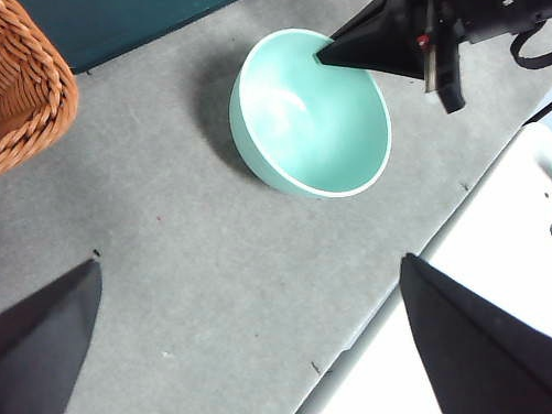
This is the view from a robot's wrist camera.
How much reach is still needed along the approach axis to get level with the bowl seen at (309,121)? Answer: About 27.9 centimetres
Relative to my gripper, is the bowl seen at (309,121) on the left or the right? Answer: Right
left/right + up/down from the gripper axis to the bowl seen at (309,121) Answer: Right by 4.4 centimetres / down by 4.8 centimetres
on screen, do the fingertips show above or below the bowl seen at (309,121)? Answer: Below
